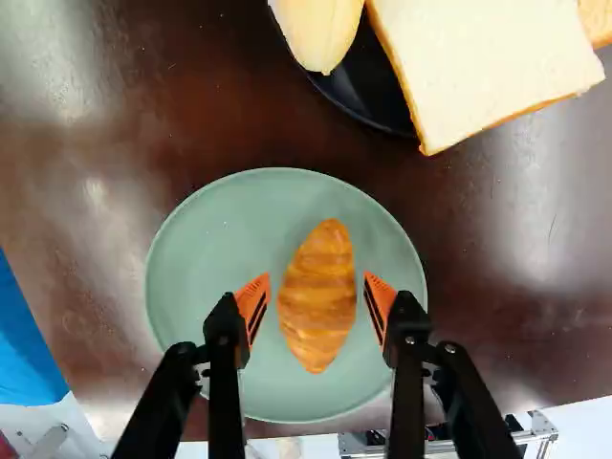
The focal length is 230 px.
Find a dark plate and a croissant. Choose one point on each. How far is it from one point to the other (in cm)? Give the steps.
Dark plate: pixel (361, 86), depth ≈ 16.7 cm
Croissant: pixel (316, 305), depth ≈ 17.4 cm
Offset in the image plane ≈ 16.9 cm
Depth offset = 17.4 − 16.7 = 0.7 cm
Straight-line distance = √(offset in the image plane² + depth offset²) = √(16.9² + 0.7²) = 16.9 cm
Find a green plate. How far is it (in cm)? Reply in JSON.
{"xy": [239, 229], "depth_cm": 19.5}
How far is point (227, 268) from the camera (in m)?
0.206
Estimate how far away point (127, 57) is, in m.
0.170
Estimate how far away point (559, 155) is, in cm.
18.2
